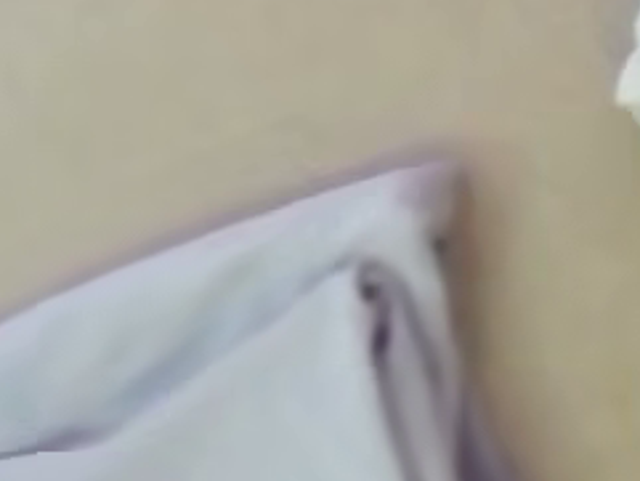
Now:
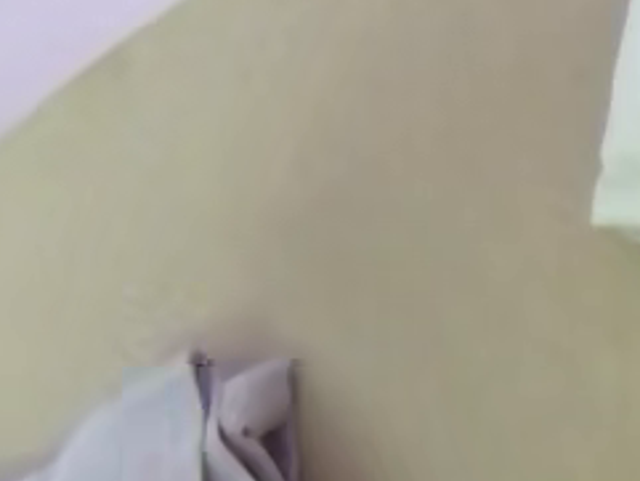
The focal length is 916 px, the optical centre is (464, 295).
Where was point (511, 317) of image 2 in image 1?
[498, 201]
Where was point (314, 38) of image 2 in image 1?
out of view
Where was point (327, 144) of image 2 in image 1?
out of view
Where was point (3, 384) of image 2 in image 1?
out of view
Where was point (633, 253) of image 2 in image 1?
out of view
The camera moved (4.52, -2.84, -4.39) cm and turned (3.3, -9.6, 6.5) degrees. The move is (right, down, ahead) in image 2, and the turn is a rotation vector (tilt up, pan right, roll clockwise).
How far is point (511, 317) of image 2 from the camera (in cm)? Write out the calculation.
In image 1: (498, 201)
Lens distortion: small
Without the rotation = (498, 201) rotated by (-3.3, 9.6, -6.5) degrees = (645, 241)
Shift in x = 645 − 511 = 134 px
Pixels from centre = 645 − 464 = 181 px
Depth = (focal length × move right − pixels from centre × move ahead) ÷ shift = (916 × 4.52 − 181 × (-4.39)) ÷ 134 = (4140.32 − (-794.59)) ÷ 134 = 4934.91 ÷ 134 = 36.8 cm
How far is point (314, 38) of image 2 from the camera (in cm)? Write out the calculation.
In image 1: out of view, so can't triangulate
Depth ≈ 41.1 cm
